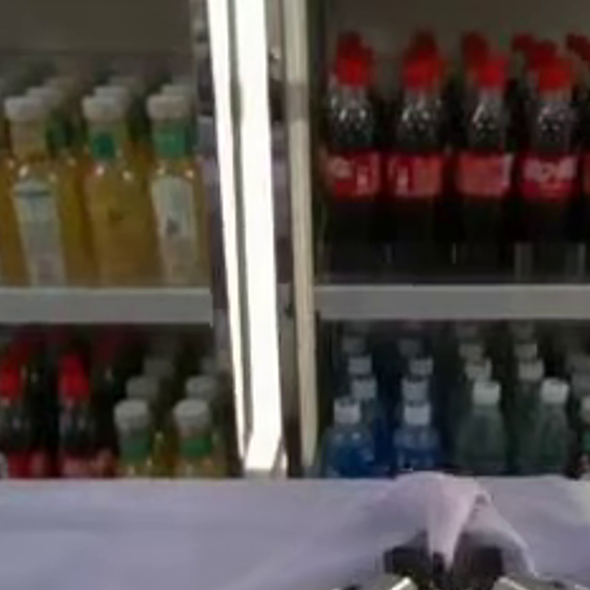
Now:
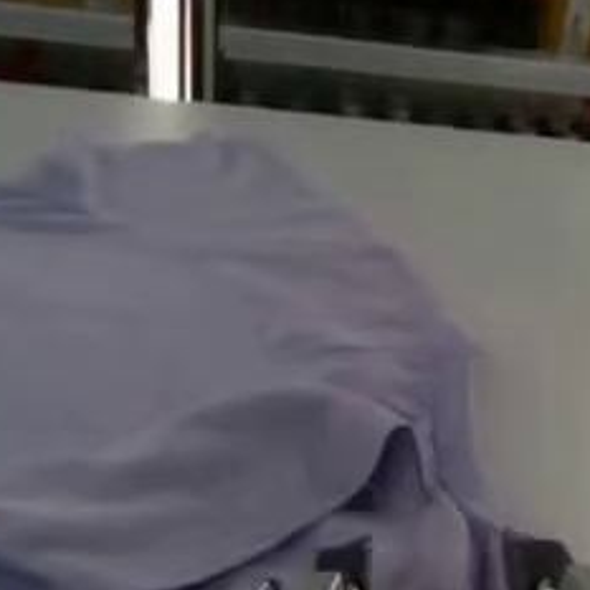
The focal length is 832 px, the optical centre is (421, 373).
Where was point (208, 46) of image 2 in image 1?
[303, 314]
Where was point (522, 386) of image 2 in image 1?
out of view
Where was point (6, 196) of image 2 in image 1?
out of view
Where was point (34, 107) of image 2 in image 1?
[23, 549]
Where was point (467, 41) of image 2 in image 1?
out of view
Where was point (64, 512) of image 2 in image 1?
out of view
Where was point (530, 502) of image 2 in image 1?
out of view
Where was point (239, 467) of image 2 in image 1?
out of view
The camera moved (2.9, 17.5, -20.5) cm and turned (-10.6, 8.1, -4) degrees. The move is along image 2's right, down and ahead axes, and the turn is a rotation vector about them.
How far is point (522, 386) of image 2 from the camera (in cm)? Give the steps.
In image 1: out of view, so can't triangulate
Depth by eye ~ 37.2 cm
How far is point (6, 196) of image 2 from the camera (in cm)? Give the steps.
In image 1: out of view, so can't triangulate
Depth by eye ~ 43.8 cm
